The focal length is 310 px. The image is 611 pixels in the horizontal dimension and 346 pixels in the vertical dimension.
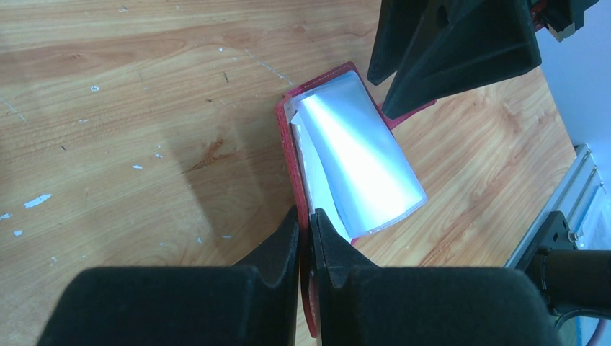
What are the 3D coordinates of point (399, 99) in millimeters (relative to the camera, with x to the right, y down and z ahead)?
(50, -43, 175)

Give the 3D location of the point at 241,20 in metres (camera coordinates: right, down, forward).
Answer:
(-0.043, -0.096, 0.191)

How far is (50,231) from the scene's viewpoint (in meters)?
0.12

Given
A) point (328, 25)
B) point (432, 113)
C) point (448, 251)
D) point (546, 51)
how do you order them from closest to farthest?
1. point (328, 25)
2. point (448, 251)
3. point (432, 113)
4. point (546, 51)

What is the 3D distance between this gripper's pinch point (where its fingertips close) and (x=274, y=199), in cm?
3.8

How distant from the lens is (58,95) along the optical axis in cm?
13.4

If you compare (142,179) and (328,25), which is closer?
(142,179)

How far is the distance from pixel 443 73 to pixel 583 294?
0.27 metres

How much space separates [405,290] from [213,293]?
2.0cm

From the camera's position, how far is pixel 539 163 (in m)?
0.39

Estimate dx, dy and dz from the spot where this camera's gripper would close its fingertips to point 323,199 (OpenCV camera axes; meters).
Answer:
(0.007, -0.006, 0.020)

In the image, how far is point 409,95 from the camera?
6.87 inches

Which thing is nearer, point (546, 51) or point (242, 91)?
point (242, 91)

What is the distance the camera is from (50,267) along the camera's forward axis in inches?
4.80

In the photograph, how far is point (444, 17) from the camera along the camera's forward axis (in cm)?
12.5

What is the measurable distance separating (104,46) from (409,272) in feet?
0.57

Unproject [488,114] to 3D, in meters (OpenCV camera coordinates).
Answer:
(0.196, -0.068, 0.341)

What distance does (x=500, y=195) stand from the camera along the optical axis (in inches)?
12.70

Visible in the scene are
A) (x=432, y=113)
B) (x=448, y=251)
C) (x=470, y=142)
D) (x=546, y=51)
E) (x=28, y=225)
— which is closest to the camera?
(x=28, y=225)

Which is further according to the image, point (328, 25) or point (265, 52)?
point (328, 25)

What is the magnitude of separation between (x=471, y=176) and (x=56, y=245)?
31.2 cm

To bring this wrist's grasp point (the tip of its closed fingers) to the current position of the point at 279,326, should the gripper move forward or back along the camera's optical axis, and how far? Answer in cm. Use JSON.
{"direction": "back", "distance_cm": 9.3}

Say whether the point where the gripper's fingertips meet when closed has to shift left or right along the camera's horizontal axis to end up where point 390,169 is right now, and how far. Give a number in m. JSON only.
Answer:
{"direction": "right", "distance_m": 0.051}

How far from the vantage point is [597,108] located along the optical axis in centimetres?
47.4

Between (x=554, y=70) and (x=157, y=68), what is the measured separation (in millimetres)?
577

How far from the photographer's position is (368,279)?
0.113 ft

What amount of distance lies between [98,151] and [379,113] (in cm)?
17.4
